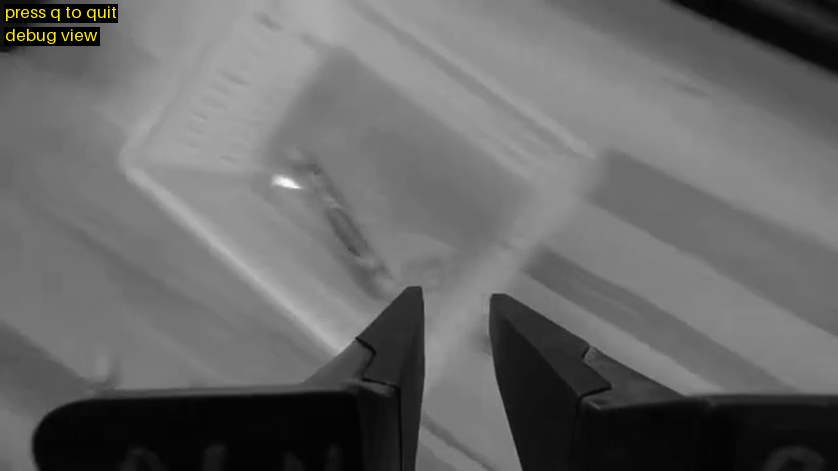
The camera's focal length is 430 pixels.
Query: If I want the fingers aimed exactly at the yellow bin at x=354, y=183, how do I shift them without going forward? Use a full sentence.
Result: For the TCP to aim directly at the yellow bin at x=354, y=183, the required in-plane correction is 4.7cm left and 0.5cm up.
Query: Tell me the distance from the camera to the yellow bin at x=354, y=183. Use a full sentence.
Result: The distance from the camera to the yellow bin at x=354, y=183 is 21.2cm.
